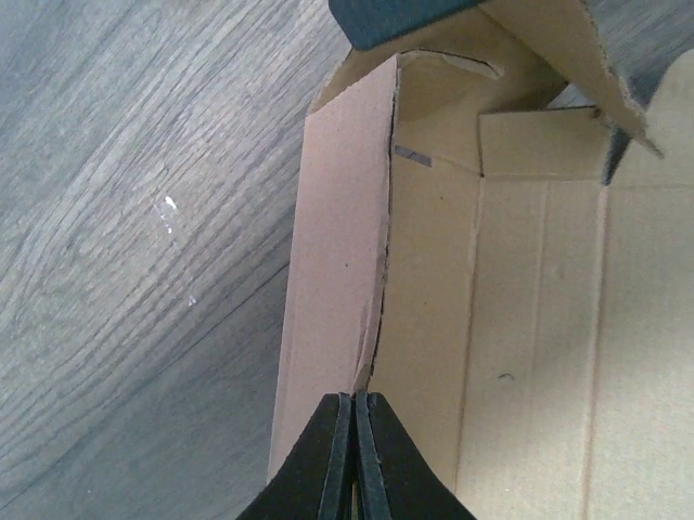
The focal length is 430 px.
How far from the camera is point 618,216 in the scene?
164mm

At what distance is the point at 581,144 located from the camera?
0.168 metres

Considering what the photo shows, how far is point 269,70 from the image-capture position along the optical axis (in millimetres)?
240

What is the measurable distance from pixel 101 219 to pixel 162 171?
0.059 meters

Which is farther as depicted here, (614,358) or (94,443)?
(94,443)

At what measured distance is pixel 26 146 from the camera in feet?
1.059

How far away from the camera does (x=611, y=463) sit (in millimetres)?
159

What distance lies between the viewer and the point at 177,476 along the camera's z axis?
0.241 metres

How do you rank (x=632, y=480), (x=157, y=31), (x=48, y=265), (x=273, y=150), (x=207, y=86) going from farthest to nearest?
(x=48, y=265)
(x=157, y=31)
(x=207, y=86)
(x=273, y=150)
(x=632, y=480)

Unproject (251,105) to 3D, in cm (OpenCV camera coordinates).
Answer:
(-5.8, -9.1, 24.3)

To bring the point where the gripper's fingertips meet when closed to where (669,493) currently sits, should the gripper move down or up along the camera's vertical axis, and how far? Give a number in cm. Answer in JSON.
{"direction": "down", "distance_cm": 4.8}

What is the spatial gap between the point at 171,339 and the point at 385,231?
0.194m

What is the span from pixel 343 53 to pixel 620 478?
0.228 m

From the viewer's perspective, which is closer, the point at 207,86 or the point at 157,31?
the point at 207,86

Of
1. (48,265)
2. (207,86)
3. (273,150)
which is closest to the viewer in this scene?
(273,150)

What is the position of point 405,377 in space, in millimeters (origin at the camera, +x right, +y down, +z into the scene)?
(22, 47, 175)

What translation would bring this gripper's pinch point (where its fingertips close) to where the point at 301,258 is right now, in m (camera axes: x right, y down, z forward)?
(-0.016, -0.036, 0.039)

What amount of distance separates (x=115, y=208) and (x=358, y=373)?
0.810 feet

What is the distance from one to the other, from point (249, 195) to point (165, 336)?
99 millimetres

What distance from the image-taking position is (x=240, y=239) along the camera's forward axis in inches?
9.36

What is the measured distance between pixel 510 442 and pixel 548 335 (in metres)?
0.047

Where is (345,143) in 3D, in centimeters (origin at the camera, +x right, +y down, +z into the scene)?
(-0.2, -3.5, 12.2)

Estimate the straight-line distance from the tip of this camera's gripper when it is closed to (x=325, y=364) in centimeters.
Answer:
2.1

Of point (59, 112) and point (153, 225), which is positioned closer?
point (153, 225)

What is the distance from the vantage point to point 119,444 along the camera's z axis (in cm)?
26.0

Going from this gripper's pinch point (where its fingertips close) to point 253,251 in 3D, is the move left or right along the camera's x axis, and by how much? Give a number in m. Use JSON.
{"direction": "left", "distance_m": 0.055}

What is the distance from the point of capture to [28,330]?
303 millimetres
